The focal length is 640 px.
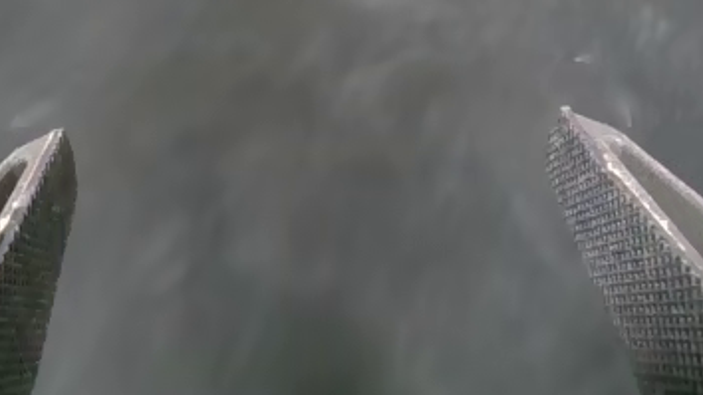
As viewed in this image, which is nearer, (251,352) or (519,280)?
(251,352)

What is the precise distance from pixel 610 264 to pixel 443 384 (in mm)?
154

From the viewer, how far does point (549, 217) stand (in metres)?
0.272

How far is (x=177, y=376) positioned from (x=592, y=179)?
177mm

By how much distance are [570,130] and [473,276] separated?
0.150 meters

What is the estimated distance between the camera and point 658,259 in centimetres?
9.6

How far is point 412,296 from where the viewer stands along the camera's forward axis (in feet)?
0.840

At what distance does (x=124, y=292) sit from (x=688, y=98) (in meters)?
0.249

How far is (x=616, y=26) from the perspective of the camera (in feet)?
0.970

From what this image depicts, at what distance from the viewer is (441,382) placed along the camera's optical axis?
0.823 feet

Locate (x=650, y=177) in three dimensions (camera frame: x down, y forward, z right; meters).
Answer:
(-0.003, 0.104, 0.045)

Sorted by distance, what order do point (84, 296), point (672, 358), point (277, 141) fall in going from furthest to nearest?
point (277, 141), point (84, 296), point (672, 358)

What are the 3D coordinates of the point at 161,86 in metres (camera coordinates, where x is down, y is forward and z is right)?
(-0.047, 0.260, -0.080)

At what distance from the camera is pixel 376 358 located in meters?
0.249

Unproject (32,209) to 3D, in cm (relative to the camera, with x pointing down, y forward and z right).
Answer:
(0.2, 9.5, -5.0)

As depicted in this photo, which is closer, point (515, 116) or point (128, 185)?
point (128, 185)

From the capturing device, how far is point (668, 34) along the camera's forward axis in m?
0.299

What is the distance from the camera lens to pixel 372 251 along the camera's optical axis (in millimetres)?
257

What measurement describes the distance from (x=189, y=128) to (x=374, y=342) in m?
0.112

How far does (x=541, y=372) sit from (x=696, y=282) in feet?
0.588

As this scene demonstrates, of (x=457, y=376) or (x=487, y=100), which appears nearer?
(x=457, y=376)

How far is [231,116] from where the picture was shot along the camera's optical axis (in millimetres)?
262

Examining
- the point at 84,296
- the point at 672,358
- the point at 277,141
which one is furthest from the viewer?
the point at 277,141
